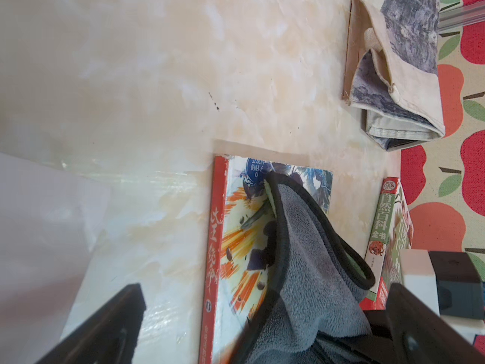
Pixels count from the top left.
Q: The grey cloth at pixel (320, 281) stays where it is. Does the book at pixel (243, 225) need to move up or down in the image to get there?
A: Down.
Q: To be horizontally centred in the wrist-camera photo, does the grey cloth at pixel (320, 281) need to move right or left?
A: Left.
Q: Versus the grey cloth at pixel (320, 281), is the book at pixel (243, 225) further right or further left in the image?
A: Left.
